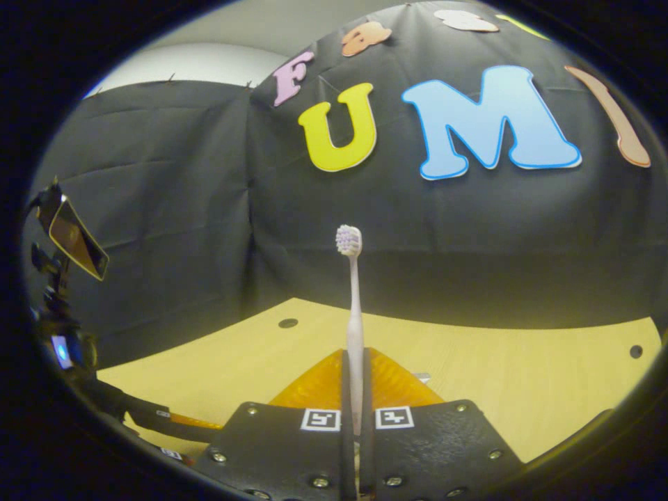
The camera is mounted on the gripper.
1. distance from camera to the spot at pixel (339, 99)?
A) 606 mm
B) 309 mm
A
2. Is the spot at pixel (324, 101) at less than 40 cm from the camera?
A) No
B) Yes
A
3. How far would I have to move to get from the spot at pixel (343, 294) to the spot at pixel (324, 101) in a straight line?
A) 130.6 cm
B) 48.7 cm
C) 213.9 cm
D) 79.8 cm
D
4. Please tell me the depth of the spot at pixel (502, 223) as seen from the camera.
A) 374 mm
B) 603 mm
A
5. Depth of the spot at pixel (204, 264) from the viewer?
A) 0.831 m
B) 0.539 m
A
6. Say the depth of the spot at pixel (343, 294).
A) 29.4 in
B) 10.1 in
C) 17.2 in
A
